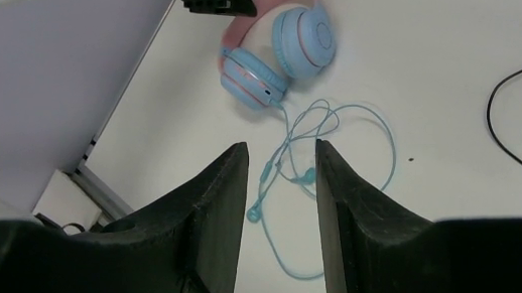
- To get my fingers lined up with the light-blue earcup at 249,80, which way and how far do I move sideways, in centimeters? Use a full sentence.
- Seen from the wrist camera, the light-blue earcup at 249,80 is offset from the fingertips by 4.9 cm left.
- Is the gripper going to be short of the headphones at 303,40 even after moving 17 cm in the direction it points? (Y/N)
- Y
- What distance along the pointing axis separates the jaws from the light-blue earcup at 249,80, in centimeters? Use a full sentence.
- The fingertips would come level with the light-blue earcup at 249,80 after a forward move of 24.7 cm.
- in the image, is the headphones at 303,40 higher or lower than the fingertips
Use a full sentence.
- In the image, the headphones at 303,40 appears higher than the fingertips.
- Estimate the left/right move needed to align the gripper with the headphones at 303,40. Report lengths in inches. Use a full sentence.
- Seen from the wrist camera, the headphones at 303,40 is offset from the fingertips by 0.6 in right.
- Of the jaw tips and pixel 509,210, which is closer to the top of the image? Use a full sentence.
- The jaw tips are closer to the top edge than pixel 509,210.
